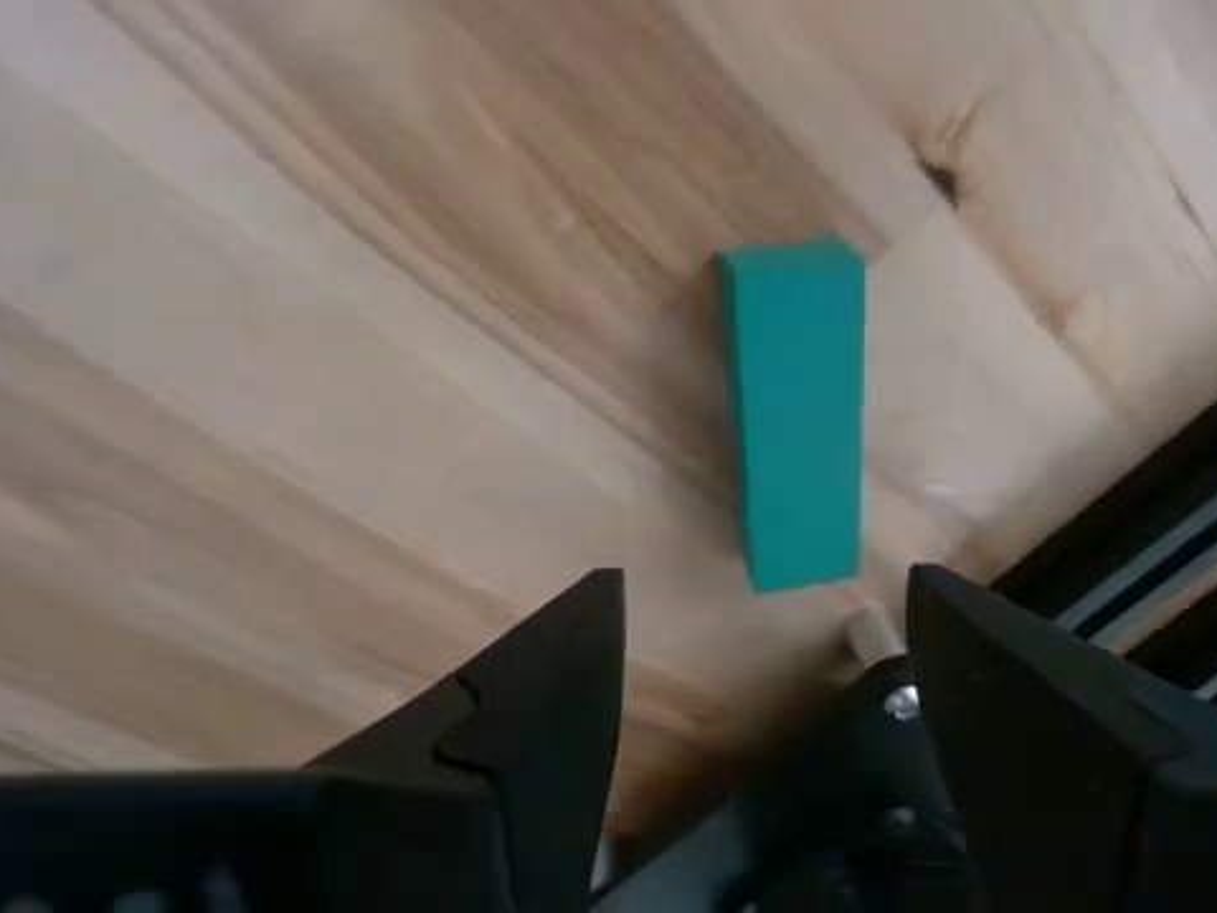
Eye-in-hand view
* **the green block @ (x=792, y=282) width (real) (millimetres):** 24
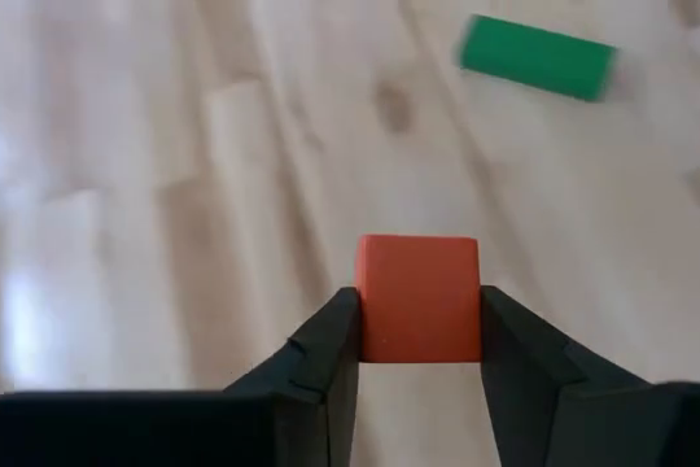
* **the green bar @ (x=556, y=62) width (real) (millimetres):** 27
